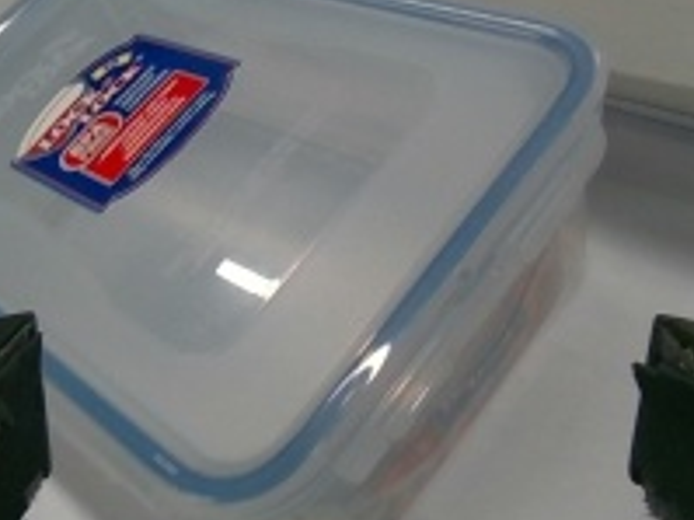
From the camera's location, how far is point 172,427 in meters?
0.13

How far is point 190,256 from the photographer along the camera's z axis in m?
0.15

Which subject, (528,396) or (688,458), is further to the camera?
(528,396)

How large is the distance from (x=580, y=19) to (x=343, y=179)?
12.8 cm

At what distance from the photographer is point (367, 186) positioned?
149mm

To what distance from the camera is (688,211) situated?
209 mm

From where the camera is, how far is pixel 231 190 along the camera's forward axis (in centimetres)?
16.0

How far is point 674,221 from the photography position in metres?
0.21

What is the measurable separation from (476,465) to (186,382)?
83 millimetres

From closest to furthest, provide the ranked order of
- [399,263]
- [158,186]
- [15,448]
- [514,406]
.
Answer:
[15,448] < [399,263] < [158,186] < [514,406]

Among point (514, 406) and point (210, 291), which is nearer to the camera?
point (210, 291)

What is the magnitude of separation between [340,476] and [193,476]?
0.03m

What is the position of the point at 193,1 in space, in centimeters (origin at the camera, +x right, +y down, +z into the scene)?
(-4.2, -7.0, 20.9)

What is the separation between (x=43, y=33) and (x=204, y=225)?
0.12 m

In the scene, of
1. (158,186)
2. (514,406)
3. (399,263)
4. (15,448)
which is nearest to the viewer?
(15,448)

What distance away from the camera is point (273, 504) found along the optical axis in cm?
12.2

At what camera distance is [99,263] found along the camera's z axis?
15.9 centimetres

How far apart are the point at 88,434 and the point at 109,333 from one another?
0.067ft

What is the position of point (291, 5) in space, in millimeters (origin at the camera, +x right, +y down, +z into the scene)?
(-15, -64, 194)

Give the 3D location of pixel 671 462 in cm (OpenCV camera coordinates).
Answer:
(3.7, 2.4, 9.1)

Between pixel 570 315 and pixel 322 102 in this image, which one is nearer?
pixel 322 102

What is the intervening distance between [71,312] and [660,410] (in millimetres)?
114

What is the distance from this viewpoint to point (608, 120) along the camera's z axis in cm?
23.4
